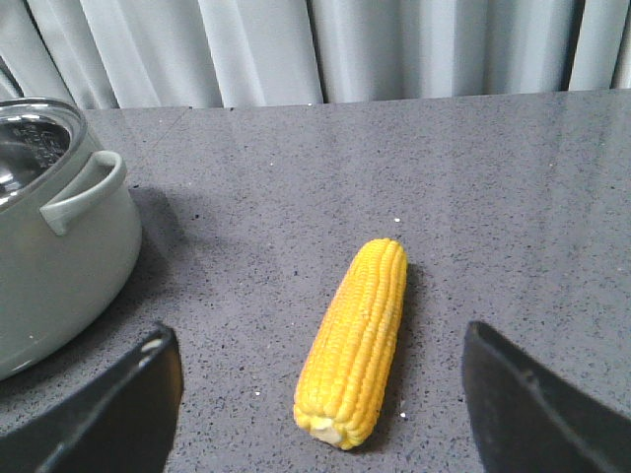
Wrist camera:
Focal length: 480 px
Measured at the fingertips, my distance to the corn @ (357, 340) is 17.7cm.
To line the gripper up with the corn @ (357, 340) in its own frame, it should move 2.4cm to the right and 9.5cm down.
